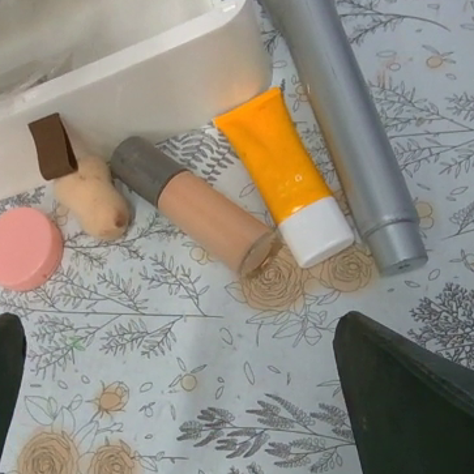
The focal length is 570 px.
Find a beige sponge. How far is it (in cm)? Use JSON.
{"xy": [86, 191], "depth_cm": 34.3}
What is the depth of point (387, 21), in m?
0.36
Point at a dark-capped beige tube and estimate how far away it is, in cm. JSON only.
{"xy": [191, 204], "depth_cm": 32.4}
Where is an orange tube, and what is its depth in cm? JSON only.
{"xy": [284, 171], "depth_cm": 32.2}
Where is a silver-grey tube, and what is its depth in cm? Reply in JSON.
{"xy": [338, 93], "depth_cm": 31.4}
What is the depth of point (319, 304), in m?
0.31
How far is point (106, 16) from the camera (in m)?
0.43
